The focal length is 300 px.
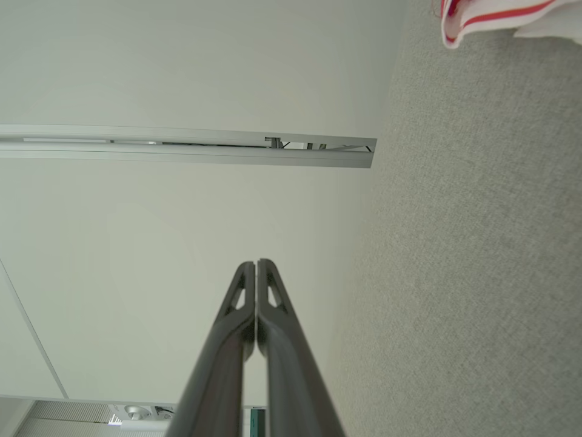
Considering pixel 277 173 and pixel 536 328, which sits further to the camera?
pixel 277 173

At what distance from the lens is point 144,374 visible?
35.97 inches

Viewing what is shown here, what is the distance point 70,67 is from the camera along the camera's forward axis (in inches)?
23.43

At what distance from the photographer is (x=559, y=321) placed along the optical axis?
14.0 cm

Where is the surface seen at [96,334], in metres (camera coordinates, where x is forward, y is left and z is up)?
(0.836, 0.606, -0.361)

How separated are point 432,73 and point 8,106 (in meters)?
0.834

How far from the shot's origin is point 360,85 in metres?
0.659

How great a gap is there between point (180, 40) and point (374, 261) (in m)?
0.575

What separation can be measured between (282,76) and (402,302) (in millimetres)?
536

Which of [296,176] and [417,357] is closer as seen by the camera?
[417,357]

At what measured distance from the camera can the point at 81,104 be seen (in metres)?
0.622

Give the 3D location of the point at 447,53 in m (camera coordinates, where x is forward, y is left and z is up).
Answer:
(0.242, -0.114, 0.121)

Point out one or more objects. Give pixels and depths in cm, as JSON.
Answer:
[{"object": "garment", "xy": [564, 22], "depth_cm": 15.2}]

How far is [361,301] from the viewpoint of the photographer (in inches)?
14.37

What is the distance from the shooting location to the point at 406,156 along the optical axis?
289 mm

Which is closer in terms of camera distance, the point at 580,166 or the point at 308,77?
the point at 580,166

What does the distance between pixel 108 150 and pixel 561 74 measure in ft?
2.456

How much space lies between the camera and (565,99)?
149 mm
